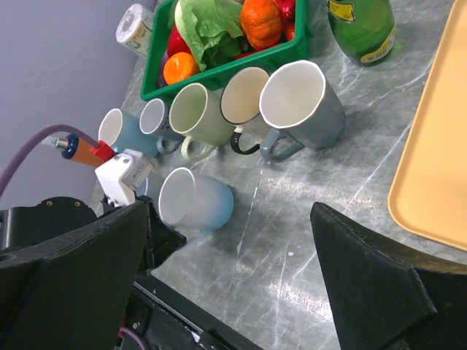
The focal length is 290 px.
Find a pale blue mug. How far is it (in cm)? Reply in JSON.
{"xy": [198, 200], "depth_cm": 41.4}
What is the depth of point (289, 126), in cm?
31.2
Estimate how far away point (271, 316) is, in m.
0.39
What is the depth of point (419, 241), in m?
0.31
